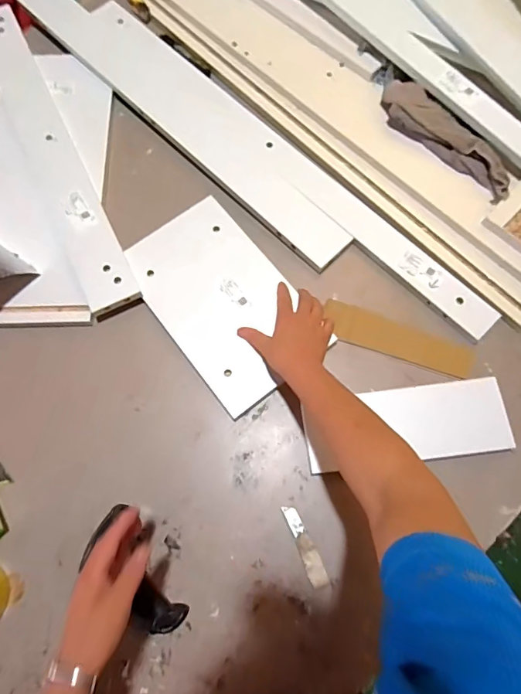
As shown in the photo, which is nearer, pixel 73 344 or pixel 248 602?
pixel 248 602

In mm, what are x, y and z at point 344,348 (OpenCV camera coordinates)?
(123, 3, 657)

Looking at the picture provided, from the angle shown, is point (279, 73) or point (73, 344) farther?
point (279, 73)

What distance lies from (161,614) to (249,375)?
0.314 meters

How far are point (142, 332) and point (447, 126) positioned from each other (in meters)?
0.561

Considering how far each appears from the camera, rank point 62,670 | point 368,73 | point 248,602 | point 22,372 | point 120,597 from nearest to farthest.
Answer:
1. point 62,670
2. point 120,597
3. point 248,602
4. point 22,372
5. point 368,73

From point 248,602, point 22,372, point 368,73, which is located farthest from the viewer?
point 368,73

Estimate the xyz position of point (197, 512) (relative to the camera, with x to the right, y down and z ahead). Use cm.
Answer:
(-8.4, 22.0, 59.6)

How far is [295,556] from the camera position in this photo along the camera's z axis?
57.5cm

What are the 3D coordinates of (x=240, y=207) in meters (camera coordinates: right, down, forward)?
(-0.033, -0.224, 0.721)

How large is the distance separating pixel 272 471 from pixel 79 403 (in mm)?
290

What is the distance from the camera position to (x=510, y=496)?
598mm

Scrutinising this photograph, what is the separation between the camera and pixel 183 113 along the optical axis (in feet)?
2.526

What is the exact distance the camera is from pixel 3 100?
77.0 cm

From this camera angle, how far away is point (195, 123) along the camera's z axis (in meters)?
0.764

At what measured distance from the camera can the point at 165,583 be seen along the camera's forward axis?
56.6 centimetres

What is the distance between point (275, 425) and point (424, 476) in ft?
0.846

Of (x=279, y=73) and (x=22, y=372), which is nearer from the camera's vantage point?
(x=22, y=372)

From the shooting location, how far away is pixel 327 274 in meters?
0.691

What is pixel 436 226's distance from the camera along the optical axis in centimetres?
69.0

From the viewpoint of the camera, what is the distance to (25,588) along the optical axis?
0.564 meters

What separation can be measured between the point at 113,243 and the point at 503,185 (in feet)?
1.936

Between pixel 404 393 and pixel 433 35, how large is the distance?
23.00 inches
